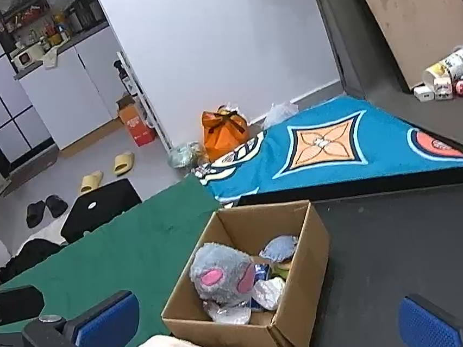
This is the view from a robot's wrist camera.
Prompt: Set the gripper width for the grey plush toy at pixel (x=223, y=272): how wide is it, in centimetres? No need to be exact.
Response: The true width of the grey plush toy at pixel (x=223, y=272) is 8 centimetres.

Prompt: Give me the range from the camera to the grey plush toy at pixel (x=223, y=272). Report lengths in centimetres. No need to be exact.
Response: The depth of the grey plush toy at pixel (x=223, y=272) is 48 centimetres.

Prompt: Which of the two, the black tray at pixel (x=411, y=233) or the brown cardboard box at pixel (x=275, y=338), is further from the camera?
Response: Comparing the black tray at pixel (x=411, y=233) with the brown cardboard box at pixel (x=275, y=338), the object at greater depth is the black tray.

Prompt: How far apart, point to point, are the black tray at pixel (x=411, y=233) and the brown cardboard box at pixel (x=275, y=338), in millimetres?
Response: Taking depth into account, the black tray at pixel (x=411, y=233) and the brown cardboard box at pixel (x=275, y=338) are 261 millimetres apart.

